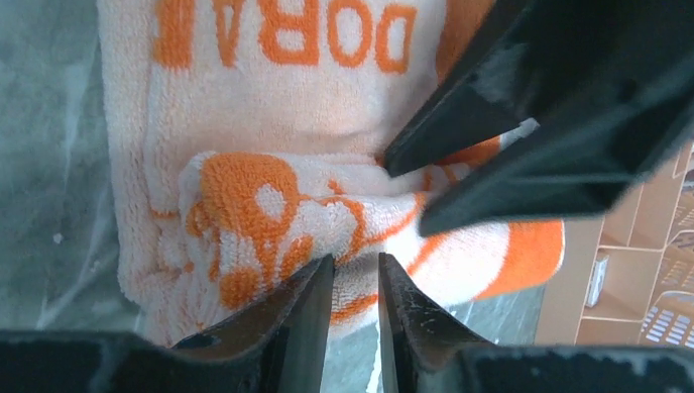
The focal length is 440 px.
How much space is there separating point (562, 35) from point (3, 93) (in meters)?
0.180

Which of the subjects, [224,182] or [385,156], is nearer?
[224,182]

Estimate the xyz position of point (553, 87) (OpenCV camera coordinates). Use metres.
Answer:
(0.087, -0.046, 0.181)

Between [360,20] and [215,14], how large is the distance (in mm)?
57

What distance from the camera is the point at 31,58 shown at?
121 millimetres

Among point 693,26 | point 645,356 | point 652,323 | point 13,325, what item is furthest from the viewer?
point 652,323

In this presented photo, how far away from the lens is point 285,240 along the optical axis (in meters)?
0.122

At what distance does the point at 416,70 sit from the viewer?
0.644ft

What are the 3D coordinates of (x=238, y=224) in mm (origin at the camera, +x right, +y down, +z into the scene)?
(-28, 7, 115)

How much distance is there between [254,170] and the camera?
0.123 meters

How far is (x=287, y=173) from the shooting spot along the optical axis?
0.429ft

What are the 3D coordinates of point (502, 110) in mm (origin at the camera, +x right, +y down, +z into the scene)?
(66, -36, 182)

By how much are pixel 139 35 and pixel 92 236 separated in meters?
0.064

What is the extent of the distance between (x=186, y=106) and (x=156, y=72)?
0.012m

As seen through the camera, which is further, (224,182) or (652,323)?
(652,323)

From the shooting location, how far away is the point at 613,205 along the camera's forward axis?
6.59 inches

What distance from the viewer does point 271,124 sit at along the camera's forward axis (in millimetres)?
154

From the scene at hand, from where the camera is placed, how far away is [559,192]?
167 mm

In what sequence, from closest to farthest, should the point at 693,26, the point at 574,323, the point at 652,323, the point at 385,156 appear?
the point at 693,26 < the point at 385,156 < the point at 574,323 < the point at 652,323

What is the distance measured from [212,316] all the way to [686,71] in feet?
0.477

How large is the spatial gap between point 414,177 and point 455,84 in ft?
0.143

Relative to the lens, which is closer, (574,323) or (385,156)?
(385,156)

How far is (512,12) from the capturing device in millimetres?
151
